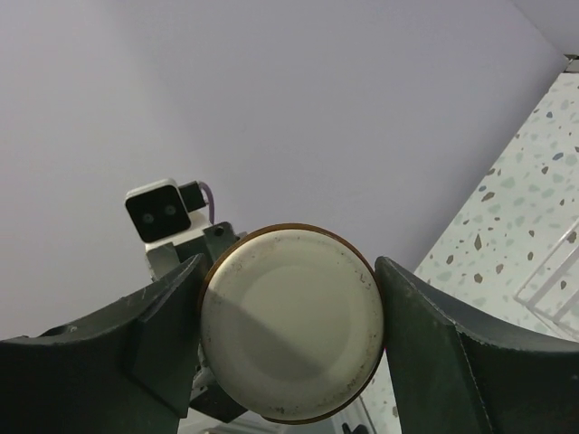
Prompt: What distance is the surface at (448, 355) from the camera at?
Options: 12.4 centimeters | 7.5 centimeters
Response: 7.5 centimeters

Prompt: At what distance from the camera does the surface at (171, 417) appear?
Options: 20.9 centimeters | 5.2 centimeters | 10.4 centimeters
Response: 10.4 centimeters

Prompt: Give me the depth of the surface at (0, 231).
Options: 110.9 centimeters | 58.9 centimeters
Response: 58.9 centimeters

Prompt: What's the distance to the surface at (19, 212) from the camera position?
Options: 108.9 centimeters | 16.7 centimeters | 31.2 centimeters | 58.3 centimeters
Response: 58.3 centimeters

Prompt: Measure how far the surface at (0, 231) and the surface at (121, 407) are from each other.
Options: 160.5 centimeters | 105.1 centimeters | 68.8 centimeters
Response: 68.8 centimeters

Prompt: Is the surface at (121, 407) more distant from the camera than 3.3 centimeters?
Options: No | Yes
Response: Yes

